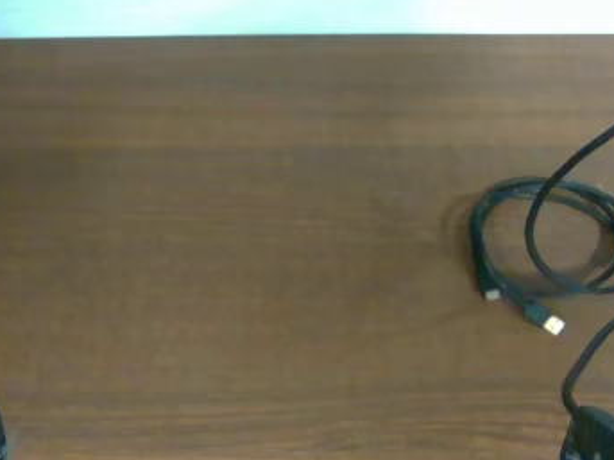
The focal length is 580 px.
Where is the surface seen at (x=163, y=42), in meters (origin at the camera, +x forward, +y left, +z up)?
(0.623, 0.155, 0.203)

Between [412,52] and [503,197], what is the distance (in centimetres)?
19.1

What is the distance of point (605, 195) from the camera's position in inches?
20.61

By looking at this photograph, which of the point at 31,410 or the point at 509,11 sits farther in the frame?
the point at 509,11

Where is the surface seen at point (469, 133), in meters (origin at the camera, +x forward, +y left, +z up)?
(0.561, -0.156, 0.093)

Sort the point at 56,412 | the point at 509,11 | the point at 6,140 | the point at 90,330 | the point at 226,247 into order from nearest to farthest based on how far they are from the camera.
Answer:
1. the point at 56,412
2. the point at 90,330
3. the point at 226,247
4. the point at 6,140
5. the point at 509,11

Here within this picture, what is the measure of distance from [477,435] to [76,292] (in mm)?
338

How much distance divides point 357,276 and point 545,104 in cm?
26.8

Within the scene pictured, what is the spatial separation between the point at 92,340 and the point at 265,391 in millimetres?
147

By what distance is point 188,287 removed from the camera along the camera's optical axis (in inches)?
19.13

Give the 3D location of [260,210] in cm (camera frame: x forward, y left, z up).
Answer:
(52.2, 4.2, 1.8)

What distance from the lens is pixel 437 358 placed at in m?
0.457

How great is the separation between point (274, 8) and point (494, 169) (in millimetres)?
275

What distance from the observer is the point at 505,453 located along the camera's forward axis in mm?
422

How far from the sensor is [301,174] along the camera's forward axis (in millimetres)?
540

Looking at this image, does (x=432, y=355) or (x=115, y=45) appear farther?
(x=115, y=45)

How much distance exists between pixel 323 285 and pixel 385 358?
0.079 meters

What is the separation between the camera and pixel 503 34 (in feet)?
2.048

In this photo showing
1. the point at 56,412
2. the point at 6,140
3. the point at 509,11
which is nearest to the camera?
the point at 56,412

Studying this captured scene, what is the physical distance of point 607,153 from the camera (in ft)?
1.804

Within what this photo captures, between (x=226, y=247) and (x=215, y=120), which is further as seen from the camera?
(x=215, y=120)

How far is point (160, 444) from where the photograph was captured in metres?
0.426

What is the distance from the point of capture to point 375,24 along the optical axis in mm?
616
